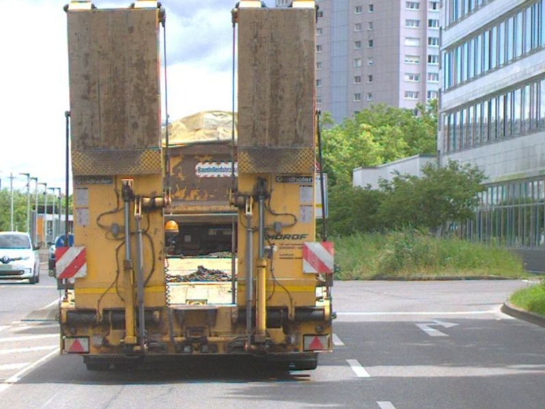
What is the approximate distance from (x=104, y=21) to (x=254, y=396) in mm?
4019

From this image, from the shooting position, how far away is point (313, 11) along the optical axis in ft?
68.8

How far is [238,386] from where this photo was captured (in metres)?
20.2

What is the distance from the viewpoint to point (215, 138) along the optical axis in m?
32.2

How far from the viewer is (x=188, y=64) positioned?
69.5 feet

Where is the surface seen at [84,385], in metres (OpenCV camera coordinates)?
(-1.65, 1.57, 20.39)

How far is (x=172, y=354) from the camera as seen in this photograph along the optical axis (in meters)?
24.4

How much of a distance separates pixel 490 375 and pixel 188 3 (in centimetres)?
438

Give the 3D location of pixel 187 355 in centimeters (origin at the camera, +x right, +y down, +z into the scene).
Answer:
(-89, 156, 2442)

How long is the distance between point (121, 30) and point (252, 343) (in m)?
3.04

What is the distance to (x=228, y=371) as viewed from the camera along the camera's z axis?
21786 mm

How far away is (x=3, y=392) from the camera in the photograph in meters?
19.4

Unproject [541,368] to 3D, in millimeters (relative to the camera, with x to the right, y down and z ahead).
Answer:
(2561, 1543, 22195)

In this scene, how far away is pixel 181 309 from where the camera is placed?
2124cm

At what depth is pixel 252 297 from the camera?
2132 cm
